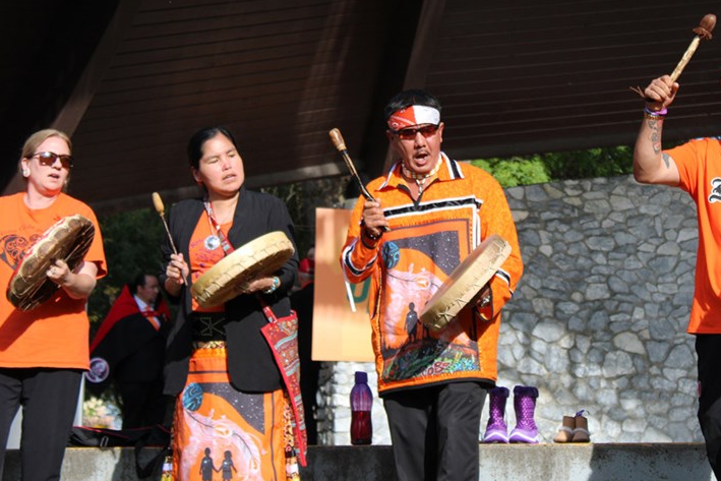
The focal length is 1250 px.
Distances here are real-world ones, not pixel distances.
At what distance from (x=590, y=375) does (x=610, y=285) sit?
828 mm

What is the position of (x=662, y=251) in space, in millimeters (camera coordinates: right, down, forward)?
(2675, 99, 10992)

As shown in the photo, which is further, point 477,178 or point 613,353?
point 613,353

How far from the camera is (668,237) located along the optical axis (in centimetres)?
1100

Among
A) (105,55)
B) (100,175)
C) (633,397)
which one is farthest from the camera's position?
(633,397)

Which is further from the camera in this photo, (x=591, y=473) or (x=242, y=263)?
(x=591, y=473)

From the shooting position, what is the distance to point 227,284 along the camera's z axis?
4.55 meters

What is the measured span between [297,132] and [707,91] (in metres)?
3.06

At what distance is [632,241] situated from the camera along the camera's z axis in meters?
11.1

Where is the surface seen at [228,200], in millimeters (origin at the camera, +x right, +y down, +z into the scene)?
(-528, -159, 5003)

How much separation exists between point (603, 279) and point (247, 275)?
23.0ft

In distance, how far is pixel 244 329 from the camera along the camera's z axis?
4782mm

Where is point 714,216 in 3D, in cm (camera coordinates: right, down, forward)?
(129, -9, 452)

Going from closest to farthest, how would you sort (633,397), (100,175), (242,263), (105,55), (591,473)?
(242,263), (591,473), (105,55), (100,175), (633,397)

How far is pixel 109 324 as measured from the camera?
889cm

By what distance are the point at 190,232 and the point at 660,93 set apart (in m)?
1.89

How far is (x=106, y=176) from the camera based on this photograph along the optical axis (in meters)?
8.71

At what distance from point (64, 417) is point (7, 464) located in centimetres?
104

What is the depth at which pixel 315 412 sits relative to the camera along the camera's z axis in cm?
1084

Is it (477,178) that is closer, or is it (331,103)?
(477,178)

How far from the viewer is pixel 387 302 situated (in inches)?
183

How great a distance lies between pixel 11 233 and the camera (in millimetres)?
5056

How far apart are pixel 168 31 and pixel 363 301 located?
258 centimetres
